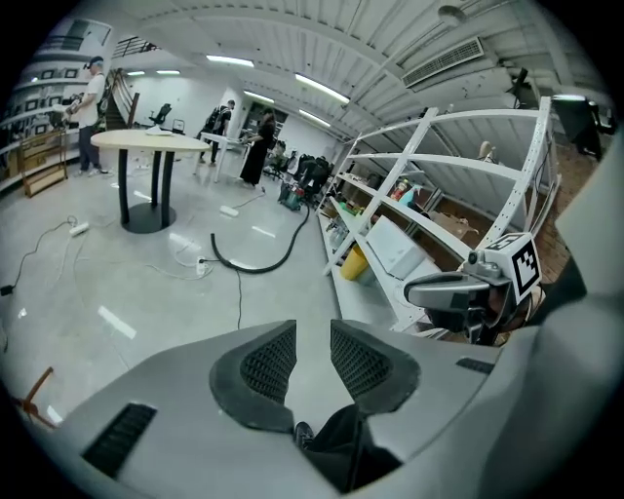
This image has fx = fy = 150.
Between pixel column 294, row 203 and pixel column 208, row 288, which is further from where the shot was taken?
Pixel column 294, row 203.

What's the camera's distance to pixel column 308, row 303 (feet)?
4 feet.

Which is the more distant of pixel column 366, row 278 and pixel column 386, row 223?
Pixel column 366, row 278.

Between pixel column 366, row 278 and pixel column 208, row 288, what's the distance (feet)?
5 feet.

What's the camera depth reading for pixel column 260, row 140 (feet)?
8 feet.

Say how far pixel column 308, row 303 is from pixel column 386, row 223. Give it in feet.
3 feet.

Checking: how far is pixel column 318, row 267 from my camera right now (feet)?
6 feet.

